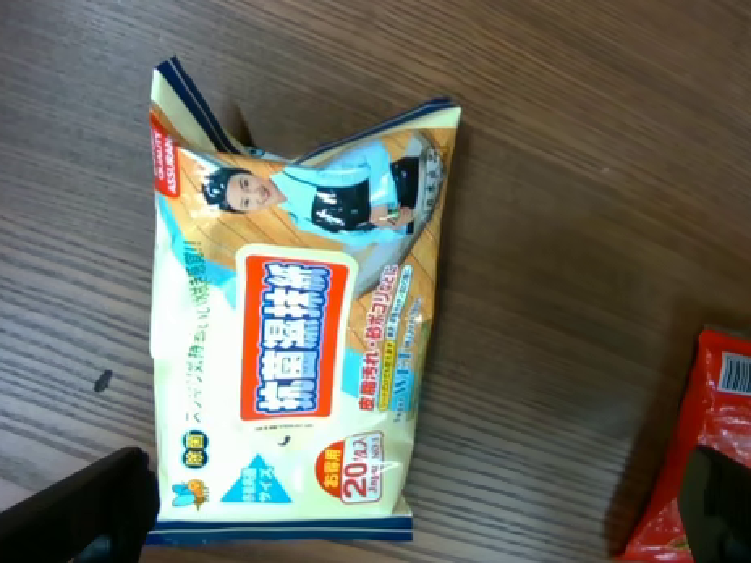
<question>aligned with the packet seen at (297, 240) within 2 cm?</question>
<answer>nope</answer>
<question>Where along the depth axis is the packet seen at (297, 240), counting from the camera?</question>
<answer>21 cm</answer>
